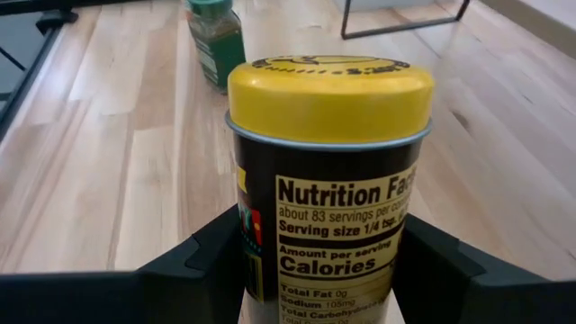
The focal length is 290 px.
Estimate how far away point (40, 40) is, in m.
0.462
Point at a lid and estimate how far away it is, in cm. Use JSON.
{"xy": [312, 99], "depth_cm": 5.1}
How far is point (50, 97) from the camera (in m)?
0.363
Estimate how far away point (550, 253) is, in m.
0.231
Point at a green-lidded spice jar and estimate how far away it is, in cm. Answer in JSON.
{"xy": [212, 22], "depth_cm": 29.3}
